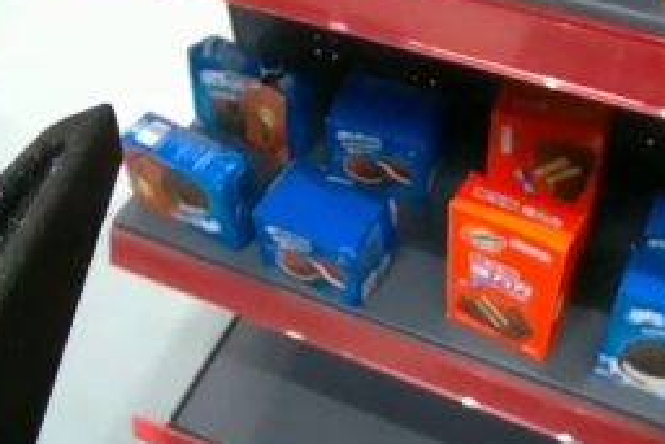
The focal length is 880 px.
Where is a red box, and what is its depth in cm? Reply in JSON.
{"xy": [549, 128], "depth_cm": 76.7}
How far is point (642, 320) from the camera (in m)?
0.71
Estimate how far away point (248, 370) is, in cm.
126.8
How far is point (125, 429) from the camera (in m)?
1.28
